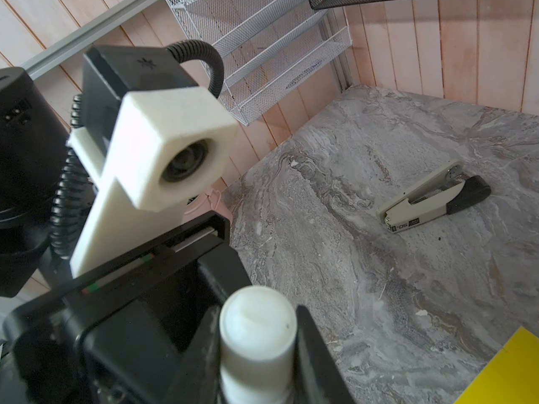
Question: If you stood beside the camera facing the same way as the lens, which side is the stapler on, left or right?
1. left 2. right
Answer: 2

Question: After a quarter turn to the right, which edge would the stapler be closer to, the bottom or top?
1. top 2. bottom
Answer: 2

